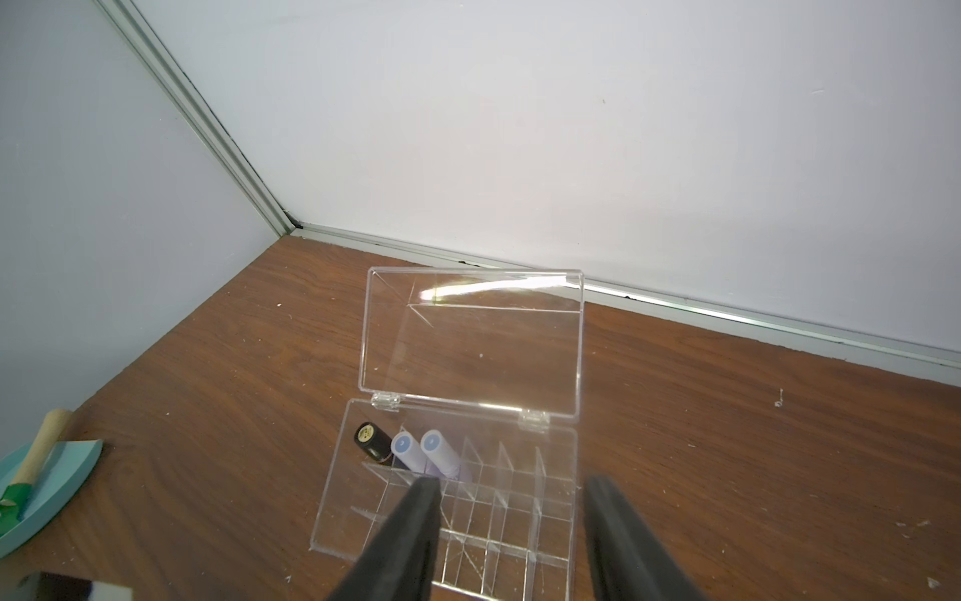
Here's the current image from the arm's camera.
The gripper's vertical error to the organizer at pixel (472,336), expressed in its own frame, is 14.0 centimetres down.
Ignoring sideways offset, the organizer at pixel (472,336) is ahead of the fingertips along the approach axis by 29.8 centimetres.
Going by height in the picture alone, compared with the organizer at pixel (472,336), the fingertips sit lower.
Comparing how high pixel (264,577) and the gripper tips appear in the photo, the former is lower.
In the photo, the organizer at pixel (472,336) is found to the left of the gripper.
